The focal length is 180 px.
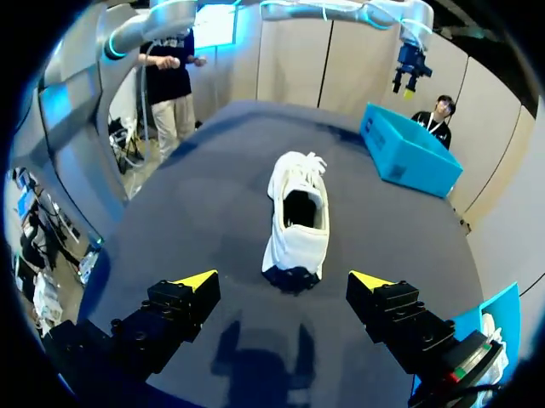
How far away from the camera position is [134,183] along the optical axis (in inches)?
56.33

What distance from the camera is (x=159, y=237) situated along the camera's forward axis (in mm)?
278

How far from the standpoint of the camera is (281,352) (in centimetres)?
18.5

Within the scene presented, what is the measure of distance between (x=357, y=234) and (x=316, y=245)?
184mm

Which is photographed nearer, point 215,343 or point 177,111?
point 215,343

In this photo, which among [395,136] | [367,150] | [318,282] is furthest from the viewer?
[367,150]

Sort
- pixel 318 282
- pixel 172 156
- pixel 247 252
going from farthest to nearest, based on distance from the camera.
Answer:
pixel 172 156
pixel 247 252
pixel 318 282

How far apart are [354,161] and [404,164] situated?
0.158 m

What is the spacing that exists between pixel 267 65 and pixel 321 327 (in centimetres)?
204.9

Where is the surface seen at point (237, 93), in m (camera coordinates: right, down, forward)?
(-0.543, -1.342, 1.708)

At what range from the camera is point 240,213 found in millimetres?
337

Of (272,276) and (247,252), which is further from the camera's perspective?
(247,252)

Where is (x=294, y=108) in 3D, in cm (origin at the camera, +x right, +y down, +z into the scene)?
(5.0, -50.7, 80.1)

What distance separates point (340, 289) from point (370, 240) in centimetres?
12.4

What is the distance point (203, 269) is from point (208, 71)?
217.4 cm

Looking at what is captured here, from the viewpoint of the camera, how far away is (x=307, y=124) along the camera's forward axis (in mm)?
662

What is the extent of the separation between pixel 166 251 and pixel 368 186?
48.3 centimetres

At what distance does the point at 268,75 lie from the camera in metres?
1.476

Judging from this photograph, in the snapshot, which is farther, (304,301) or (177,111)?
(177,111)

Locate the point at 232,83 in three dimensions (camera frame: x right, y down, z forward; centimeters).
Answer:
(-59.1, -142.3, 160.8)

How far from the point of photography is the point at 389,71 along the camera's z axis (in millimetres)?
1131

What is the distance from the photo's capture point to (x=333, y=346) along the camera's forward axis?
19.3 centimetres

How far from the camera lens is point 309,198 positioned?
0.809 feet
